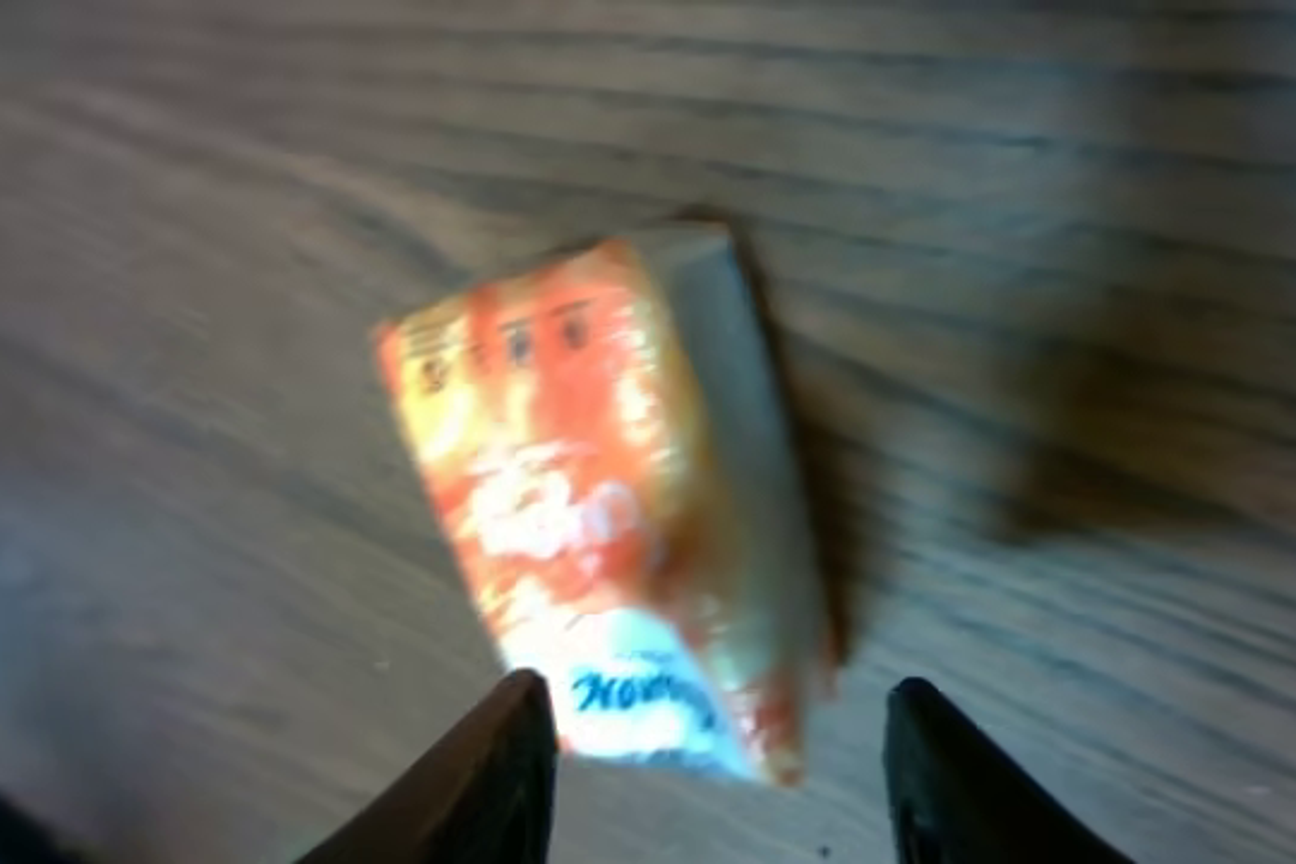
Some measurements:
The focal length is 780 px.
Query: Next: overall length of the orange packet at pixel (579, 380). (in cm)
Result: Around 7.0 cm long.
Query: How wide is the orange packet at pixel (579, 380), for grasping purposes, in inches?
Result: About 2.0 in across.
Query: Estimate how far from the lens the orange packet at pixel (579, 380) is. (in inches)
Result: Close to 3.7 in.
